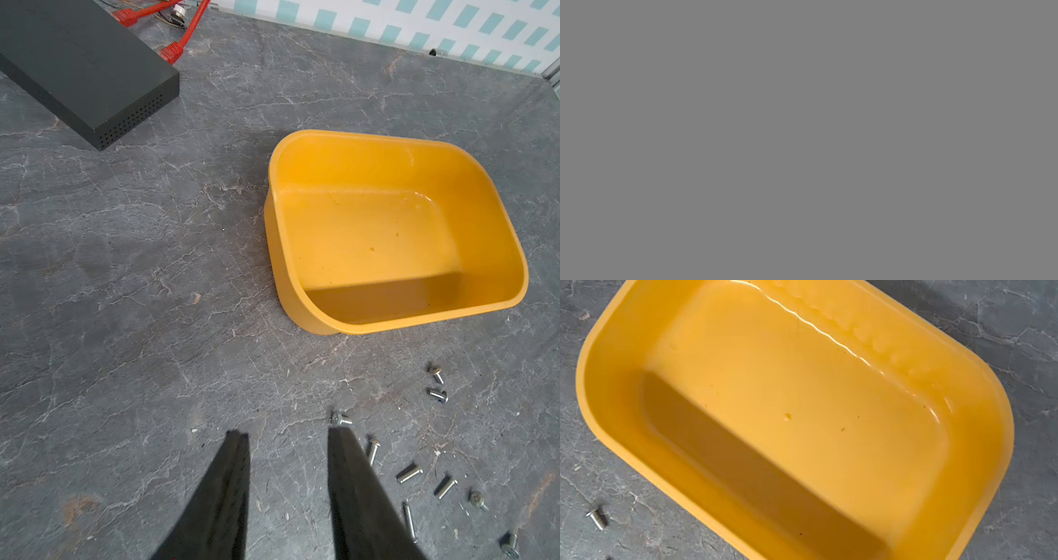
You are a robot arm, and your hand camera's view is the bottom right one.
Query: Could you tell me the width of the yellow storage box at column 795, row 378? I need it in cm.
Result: ~16.5 centimeters.
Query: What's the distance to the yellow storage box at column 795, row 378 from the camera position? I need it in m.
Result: ~0.293 meters.
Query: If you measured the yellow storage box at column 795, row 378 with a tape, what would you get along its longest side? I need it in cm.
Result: ~24.7 centimeters.
